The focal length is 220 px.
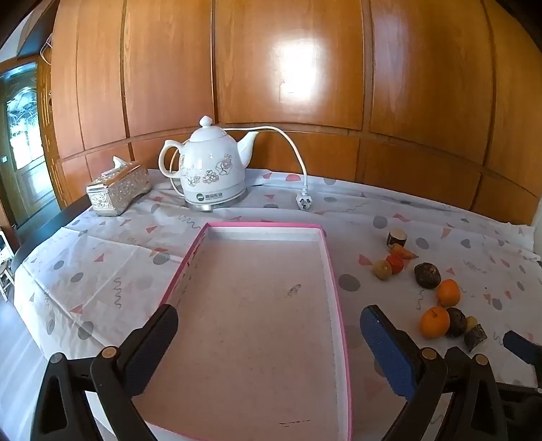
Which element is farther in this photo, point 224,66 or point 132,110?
point 132,110

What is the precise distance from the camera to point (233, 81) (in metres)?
0.485

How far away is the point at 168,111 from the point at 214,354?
0.660 metres

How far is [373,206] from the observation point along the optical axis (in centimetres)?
46.2

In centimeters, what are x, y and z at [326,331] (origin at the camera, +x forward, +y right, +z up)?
(20.6, 6.0, -11.7)

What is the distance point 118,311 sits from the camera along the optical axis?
0.221 metres

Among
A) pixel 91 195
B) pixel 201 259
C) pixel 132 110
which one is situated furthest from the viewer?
pixel 132 110

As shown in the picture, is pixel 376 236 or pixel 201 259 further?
pixel 376 236

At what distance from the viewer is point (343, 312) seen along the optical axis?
0.229 m

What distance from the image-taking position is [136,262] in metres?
0.311

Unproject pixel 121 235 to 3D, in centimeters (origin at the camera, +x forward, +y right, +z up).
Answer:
(38.9, -31.9, -2.5)

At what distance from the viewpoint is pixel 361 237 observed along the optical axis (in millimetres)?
362

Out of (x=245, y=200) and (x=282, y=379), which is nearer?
(x=282, y=379)

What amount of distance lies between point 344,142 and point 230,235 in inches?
14.30

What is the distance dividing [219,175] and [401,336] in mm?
420

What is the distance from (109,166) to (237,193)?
0.672 metres

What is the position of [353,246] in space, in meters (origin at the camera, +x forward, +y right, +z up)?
(0.342, 0.136, -0.041)

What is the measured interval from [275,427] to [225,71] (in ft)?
2.234

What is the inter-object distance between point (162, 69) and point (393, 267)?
772mm

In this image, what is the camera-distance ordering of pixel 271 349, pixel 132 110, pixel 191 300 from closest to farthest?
pixel 271 349 → pixel 191 300 → pixel 132 110

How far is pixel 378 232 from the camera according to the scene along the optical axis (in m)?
0.380

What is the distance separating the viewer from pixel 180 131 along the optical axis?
0.595 m

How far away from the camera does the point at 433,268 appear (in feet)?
0.859
